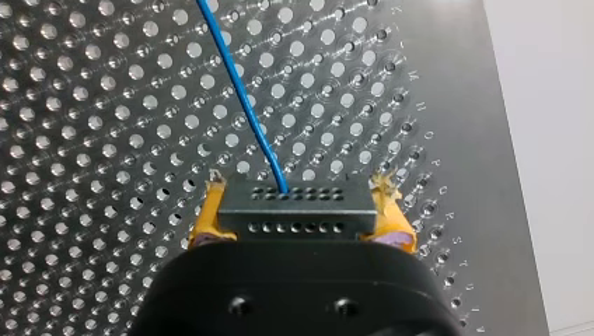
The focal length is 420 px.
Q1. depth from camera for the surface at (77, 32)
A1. It's roughly 26.2 cm from the lens.

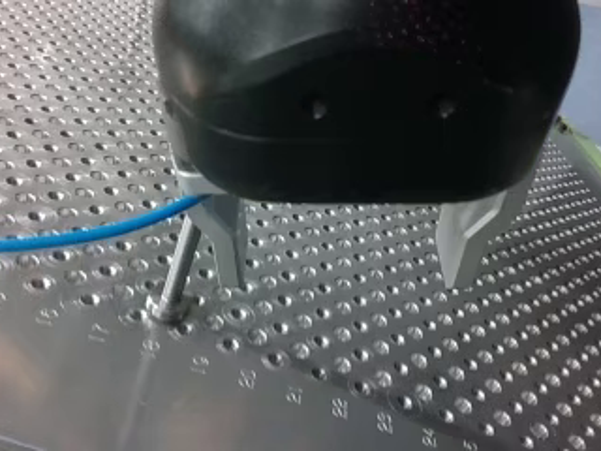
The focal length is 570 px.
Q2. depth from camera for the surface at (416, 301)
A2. It's roughly 31.8 cm from the lens.

